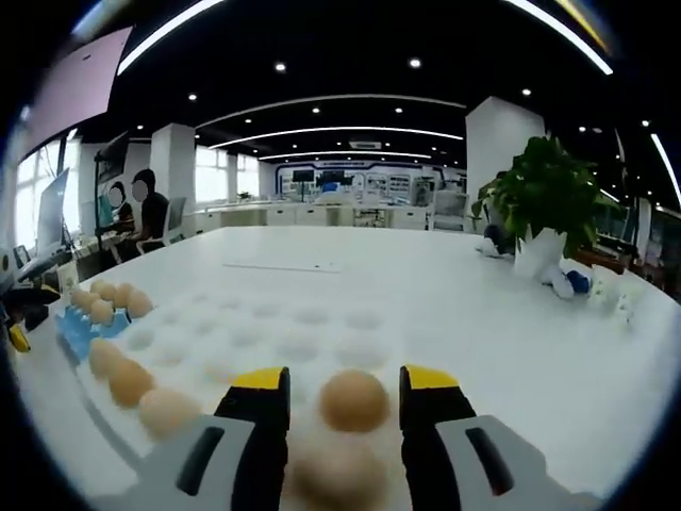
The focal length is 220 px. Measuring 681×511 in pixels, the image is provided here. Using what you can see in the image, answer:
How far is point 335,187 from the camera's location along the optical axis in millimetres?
3638

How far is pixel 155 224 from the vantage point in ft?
4.749

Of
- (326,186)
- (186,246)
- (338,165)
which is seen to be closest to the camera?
(186,246)

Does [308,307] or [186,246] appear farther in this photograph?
[186,246]

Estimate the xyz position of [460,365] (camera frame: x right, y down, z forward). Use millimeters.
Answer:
(115, 101, 186)

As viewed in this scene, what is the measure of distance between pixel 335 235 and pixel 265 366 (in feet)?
2.213

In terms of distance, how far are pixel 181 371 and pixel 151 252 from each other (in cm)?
76.3

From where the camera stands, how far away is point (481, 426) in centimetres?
4.7

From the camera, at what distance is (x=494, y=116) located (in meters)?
2.151

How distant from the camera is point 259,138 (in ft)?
16.345

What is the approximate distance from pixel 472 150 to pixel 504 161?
87.5cm

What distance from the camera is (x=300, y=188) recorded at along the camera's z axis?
5654mm

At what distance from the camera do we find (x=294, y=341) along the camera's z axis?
186 mm

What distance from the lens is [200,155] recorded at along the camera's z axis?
446.4cm

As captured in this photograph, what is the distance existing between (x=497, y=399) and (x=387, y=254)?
0.456 meters

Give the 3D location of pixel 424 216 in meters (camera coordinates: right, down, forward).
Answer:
(0.956, -0.572, 2.537)

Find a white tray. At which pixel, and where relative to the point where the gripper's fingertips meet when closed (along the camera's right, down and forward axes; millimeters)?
[266, 341], offset (-80, 12, 54)

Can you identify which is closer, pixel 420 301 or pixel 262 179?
pixel 420 301
